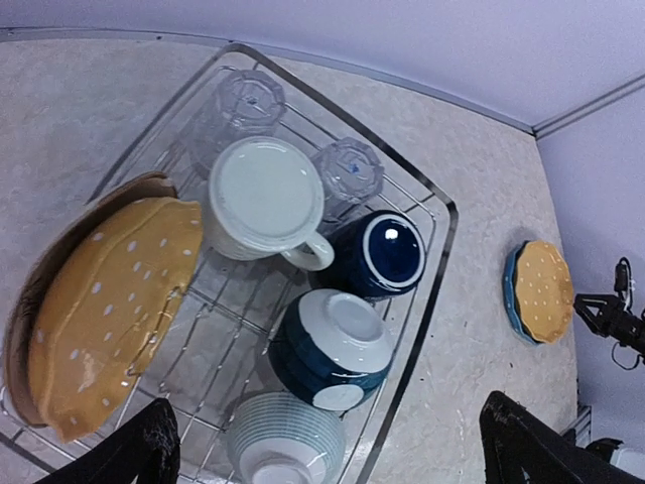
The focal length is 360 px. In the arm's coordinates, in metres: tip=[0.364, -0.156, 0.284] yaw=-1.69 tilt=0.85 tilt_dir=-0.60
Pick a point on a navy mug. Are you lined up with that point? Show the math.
Navy mug: at (379, 261)
Going straight down, the gripper lands at: (201, 362)
Gap right in the picture ≈ 0.137 m
Gap up in the picture ≈ 0.091 m
Picture right, in the arm's axes = (cos(yaw), sin(yaw)) = (cos(-1.69), sin(-1.69)) = (-0.119, -0.993)
Picture up, in the arm's axes = (-sin(yaw), cos(yaw)) = (0.993, -0.119)
Move = gap right × picture right + gap up × picture up = 0.137 × (-0.119, -0.993) + 0.091 × (0.993, -0.119) = (0.074, -0.147) m
Target = tip + move = (0.364, -0.156) + (0.074, -0.147) = (0.438, -0.303) m
Distance to move = √(0.074² + (-0.147)²) = 0.165 m
Lined up (within 0.02 m)? 0.165 ≥ 0.02, so no
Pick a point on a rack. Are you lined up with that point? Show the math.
Rack: at (209, 363)
Going straight down, the gripper lands at: (201, 362)
Gap right in the picture ≈ 0.008 m
Gap up in the picture ≈ -0.001 m
Picture right, in the arm's axes = (cos(yaw), sin(yaw)) = (cos(-1.69), sin(-1.69)) = (-0.119, -0.993)
Picture up, in the arm's axes = (-sin(yaw), cos(yaw)) = (0.993, -0.119)
Move = gap right × picture right + gap up × picture up = 0.008 × (-0.119, -0.993) + (-0.001) × (0.993, -0.119) = (-0.002, -0.008) m
Target = tip + move = (0.364, -0.156) + (-0.002, -0.008) = (0.362, -0.164) m
Distance to move = √((-0.002)² + (-0.008)²) = 0.008 m
Lined up (within 0.02 m)? 0.008 < 0.02, so yes
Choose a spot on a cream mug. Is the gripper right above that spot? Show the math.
Cream mug: at (263, 204)
Going straight down, the gripper lands at: (201, 362)
Gap right in the picture ≈ 0.030 m
Gap up in the picture ≈ 0.128 m
Picture right, in the arm's axes = (cos(yaw), sin(yaw)) = (cos(-1.69), sin(-1.69)) = (-0.119, -0.993)
Picture up, in the arm's axes = (-sin(yaw), cos(yaw)) = (0.993, -0.119)
Move = gap right × picture right + gap up × picture up = 0.030 × (-0.119, -0.993) + 0.128 × (0.993, -0.119) = (0.124, -0.045) m
Target = tip + move = (0.364, -0.156) + (0.124, -0.045) = (0.488, -0.201) m
Distance to move = √(0.124² + (-0.045)²) = 0.132 m
Lined up (within 0.02 m)? 0.132 ≥ 0.02, so no
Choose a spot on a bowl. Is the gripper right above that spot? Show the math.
Bowl: at (283, 441)
Going straight down, the gripper lands at: (201, 362)
Gap right in the picture ≈ 0.049 m
Gap up in the picture ≈ -0.058 m
Picture right, in the arm's axes = (cos(yaw), sin(yaw)) = (cos(-1.69), sin(-1.69)) = (-0.119, -0.993)
Picture up, in the arm's axes = (-sin(yaw), cos(yaw)) = (0.993, -0.119)
Move = gap right × picture right + gap up × picture up = 0.049 × (-0.119, -0.993) + (-0.058) × (0.993, -0.119) = (-0.063, -0.042) m
Target = tip + move = (0.364, -0.156) + (-0.063, -0.042) = (0.301, -0.198) m
Distance to move = √((-0.063)² + (-0.042)²) = 0.076 m
Lined up (within 0.02 m)? 0.076 ≥ 0.02, so no
